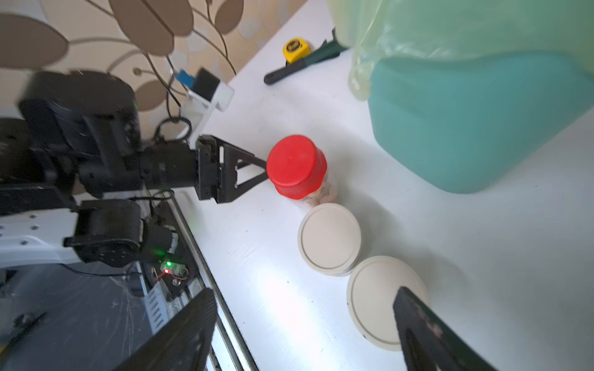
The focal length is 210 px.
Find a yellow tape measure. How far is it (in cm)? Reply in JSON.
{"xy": [295, 49], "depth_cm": 49.1}
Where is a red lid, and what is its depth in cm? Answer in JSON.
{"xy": [295, 164], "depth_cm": 23.7}
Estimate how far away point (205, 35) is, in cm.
54.5
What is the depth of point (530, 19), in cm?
8.5
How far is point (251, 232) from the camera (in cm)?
37.7
